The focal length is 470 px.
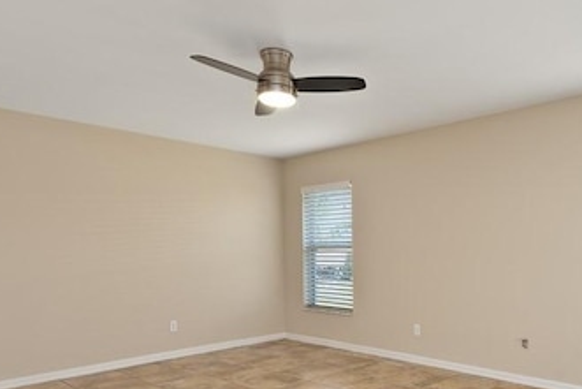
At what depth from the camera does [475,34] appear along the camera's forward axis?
9.54 ft

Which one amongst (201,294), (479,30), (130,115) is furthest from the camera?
(201,294)

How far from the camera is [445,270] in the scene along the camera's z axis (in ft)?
15.4

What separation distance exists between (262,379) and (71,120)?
323cm

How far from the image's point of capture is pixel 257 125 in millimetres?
5332

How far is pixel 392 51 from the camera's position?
10.7 feet

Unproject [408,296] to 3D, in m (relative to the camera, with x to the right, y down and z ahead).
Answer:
(1.33, 1.14, 5.08)

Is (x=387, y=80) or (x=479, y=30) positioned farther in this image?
(x=387, y=80)

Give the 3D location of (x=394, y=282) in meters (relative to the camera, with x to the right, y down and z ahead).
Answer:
(1.21, 1.01, 5.27)

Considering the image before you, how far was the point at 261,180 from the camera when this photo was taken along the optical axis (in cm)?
687

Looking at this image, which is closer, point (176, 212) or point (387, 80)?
point (387, 80)

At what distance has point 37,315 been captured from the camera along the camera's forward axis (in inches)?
202

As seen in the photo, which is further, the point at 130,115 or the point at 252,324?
the point at 252,324

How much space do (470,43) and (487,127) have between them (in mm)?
1631

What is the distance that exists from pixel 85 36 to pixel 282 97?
4.03 feet

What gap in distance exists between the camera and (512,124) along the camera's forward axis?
422 cm

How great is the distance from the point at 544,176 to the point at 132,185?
4.36 meters

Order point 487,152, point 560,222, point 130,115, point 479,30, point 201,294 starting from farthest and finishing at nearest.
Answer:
point 201,294 → point 130,115 → point 487,152 → point 560,222 → point 479,30

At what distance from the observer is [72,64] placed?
12.9ft

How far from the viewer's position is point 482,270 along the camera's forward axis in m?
4.34

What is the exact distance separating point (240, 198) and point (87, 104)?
222cm

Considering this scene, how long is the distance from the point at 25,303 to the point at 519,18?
496cm

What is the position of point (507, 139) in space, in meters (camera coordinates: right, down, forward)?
(2.04, -0.52, 4.25)
